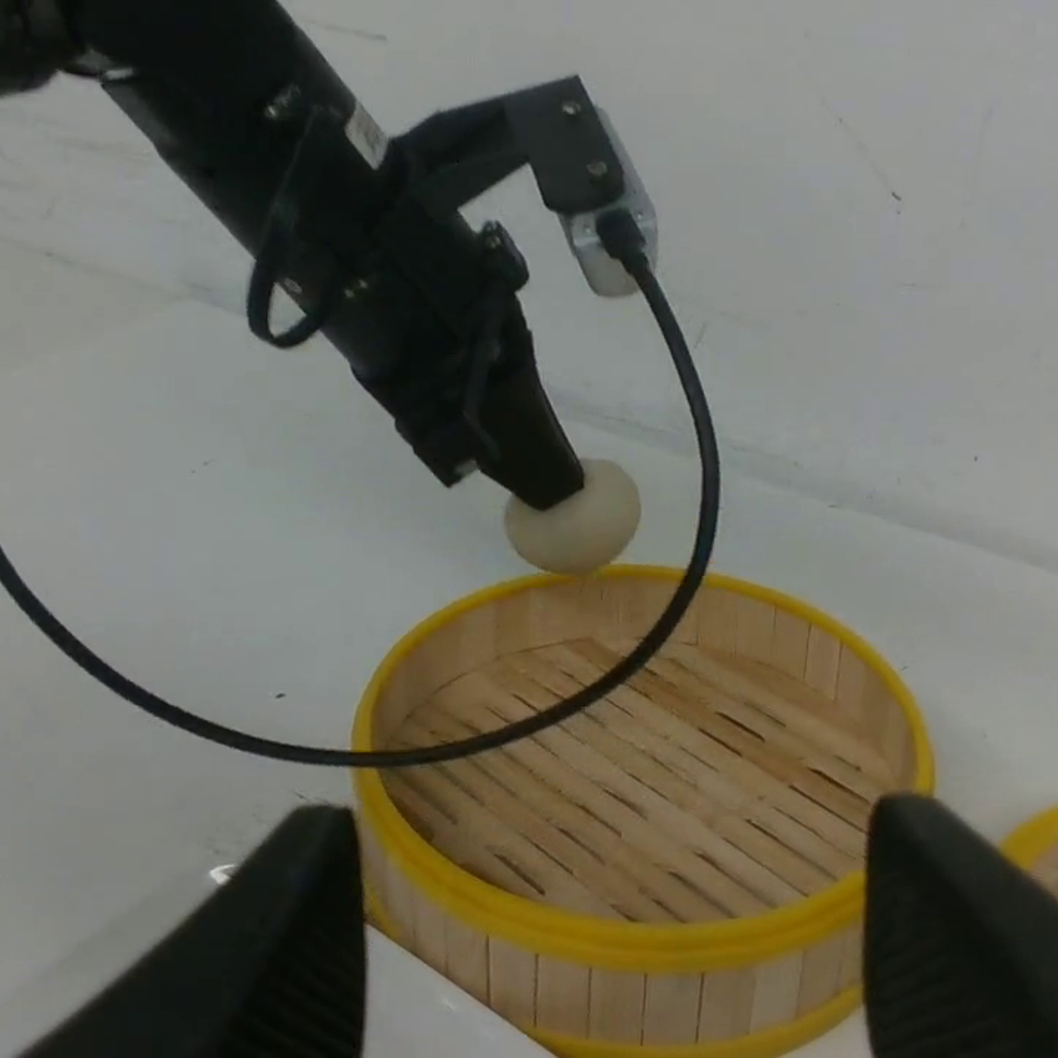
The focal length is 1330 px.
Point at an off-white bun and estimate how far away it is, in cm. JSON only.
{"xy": [569, 538], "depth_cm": 52.7}
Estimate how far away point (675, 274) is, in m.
0.839
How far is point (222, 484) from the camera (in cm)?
84.0
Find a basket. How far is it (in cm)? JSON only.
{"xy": [616, 864], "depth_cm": 51.7}
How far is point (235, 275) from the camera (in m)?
1.096
